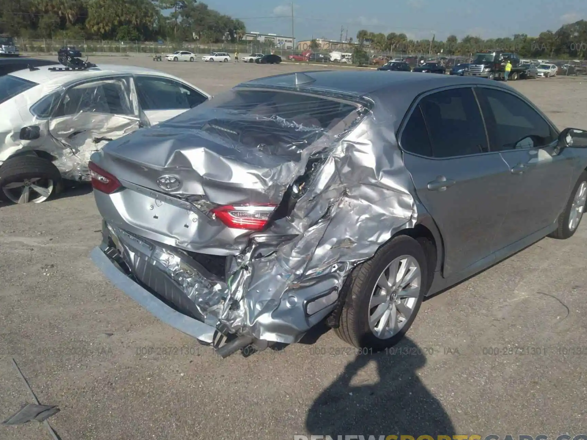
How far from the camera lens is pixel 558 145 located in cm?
460

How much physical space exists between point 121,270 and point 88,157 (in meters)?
3.78

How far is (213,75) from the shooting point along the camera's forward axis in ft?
113

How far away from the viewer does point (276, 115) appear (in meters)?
3.59

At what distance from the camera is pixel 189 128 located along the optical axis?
3476mm

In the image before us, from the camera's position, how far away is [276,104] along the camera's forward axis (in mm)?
3750

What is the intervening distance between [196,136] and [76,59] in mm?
5218

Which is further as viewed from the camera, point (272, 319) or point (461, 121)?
point (461, 121)

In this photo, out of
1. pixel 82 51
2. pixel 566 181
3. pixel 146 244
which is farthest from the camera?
pixel 82 51

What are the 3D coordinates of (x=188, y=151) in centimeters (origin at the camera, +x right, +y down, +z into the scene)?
(-58, -38, 288)

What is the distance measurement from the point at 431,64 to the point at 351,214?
40.2 metres

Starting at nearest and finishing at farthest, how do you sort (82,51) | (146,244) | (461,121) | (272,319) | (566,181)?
1. (272,319)
2. (146,244)
3. (461,121)
4. (566,181)
5. (82,51)

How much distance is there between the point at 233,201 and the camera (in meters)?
2.72

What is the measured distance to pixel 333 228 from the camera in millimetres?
2910

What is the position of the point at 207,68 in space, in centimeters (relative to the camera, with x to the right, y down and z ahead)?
(-734, -1297, 4449)

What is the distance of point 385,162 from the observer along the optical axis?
121 inches

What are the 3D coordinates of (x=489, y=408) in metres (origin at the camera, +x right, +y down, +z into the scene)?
(1.13, 1.09, 2.95)

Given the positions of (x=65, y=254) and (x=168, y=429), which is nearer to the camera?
(x=168, y=429)

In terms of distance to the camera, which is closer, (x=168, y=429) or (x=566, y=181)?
(x=168, y=429)

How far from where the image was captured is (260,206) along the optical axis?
2.73 meters

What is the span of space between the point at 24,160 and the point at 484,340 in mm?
5330

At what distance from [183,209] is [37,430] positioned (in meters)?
1.39

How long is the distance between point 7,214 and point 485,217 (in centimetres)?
523
